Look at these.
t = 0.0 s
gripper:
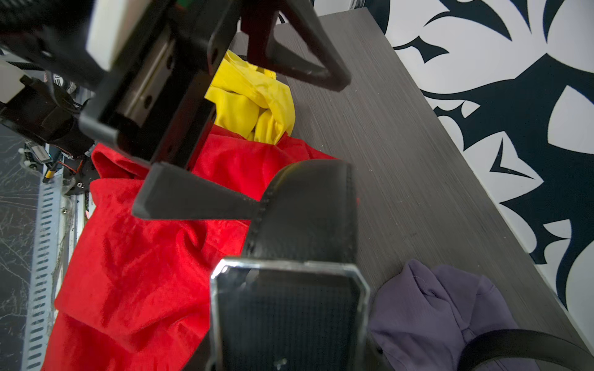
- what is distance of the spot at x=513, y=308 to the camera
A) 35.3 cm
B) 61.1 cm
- A) 35.3 cm
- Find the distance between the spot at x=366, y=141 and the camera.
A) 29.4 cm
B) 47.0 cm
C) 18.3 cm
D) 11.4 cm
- B) 47.0 cm
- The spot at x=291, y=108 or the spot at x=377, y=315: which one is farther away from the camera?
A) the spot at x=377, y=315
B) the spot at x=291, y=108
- B) the spot at x=291, y=108
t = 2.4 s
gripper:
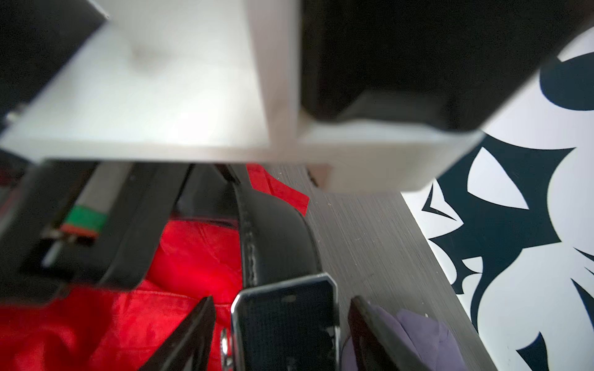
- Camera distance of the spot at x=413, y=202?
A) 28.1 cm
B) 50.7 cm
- B) 50.7 cm
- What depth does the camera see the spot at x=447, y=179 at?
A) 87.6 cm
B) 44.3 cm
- B) 44.3 cm
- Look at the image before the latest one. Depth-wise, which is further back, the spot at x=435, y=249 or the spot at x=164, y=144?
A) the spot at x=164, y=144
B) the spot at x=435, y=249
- B) the spot at x=435, y=249
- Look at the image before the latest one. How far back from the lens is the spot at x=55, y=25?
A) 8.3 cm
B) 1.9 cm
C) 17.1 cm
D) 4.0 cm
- A) 8.3 cm
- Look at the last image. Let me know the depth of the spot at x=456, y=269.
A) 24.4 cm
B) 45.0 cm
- B) 45.0 cm
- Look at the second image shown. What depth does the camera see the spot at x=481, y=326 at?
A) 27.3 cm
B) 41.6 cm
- B) 41.6 cm
